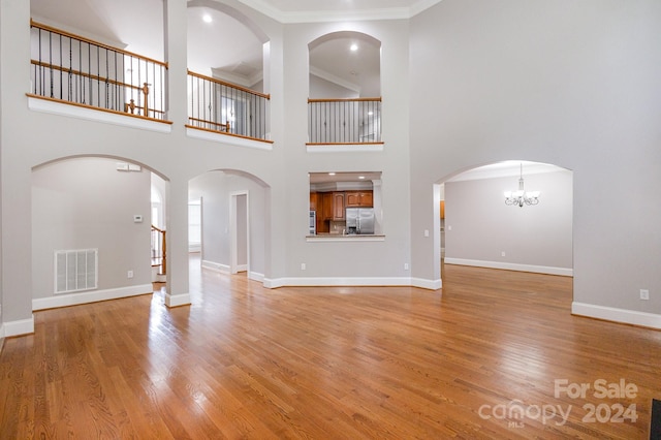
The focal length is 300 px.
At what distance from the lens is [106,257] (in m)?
5.15

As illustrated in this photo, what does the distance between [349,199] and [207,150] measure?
18.3 feet

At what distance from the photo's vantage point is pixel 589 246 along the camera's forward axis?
13.5 feet

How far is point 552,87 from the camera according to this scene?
4375 mm

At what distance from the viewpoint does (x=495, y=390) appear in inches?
93.6

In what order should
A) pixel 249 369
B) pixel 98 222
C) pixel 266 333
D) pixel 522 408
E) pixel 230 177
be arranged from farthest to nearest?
pixel 230 177
pixel 98 222
pixel 266 333
pixel 249 369
pixel 522 408

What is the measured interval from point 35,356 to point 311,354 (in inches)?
108

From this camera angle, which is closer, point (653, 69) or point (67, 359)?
point (67, 359)

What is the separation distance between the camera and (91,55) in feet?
19.6

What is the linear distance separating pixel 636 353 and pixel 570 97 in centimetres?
328

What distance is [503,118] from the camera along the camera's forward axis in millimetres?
4855

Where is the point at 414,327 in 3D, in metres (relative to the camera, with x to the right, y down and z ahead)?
(1.05, 1.35, 3.79)

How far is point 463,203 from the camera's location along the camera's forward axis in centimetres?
897

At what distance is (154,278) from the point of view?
6.85 meters

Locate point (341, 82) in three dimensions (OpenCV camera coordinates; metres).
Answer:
(0.33, -4.19, 9.17)

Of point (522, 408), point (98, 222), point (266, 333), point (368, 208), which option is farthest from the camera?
point (368, 208)

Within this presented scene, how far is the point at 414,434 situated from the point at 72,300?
549cm

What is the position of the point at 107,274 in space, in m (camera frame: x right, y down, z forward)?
(-3.80, 0.93, 5.16)

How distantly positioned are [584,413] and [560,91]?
415cm

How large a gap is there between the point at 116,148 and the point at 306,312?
138 inches

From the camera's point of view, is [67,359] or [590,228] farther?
[590,228]

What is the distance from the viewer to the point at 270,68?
5.97m

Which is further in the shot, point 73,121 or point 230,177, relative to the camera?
point 230,177
